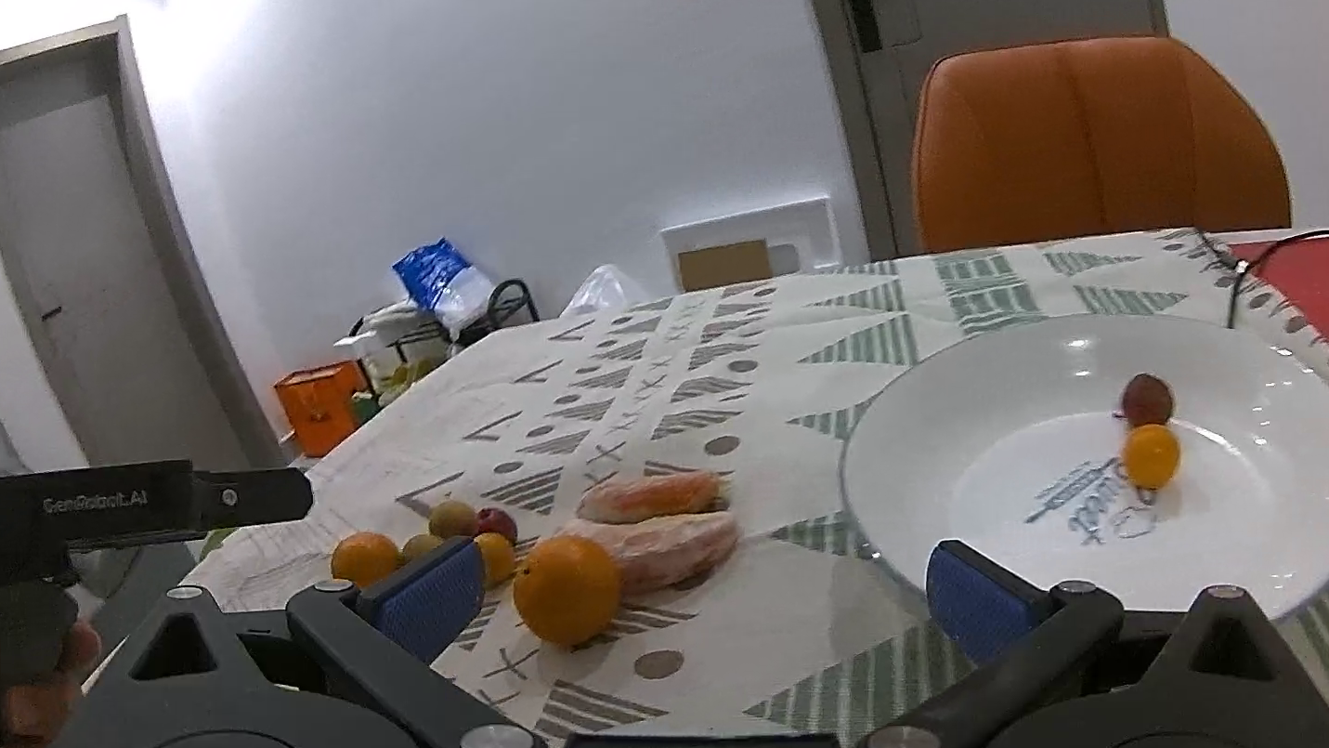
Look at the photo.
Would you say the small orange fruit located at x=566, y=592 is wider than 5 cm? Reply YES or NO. NO
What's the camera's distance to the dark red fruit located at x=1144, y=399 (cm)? 25.0 cm
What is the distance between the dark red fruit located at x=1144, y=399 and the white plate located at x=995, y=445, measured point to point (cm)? 7.0 cm
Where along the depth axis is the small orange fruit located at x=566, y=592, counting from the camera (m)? 0.239 m
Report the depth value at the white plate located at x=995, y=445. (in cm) 27.9 cm
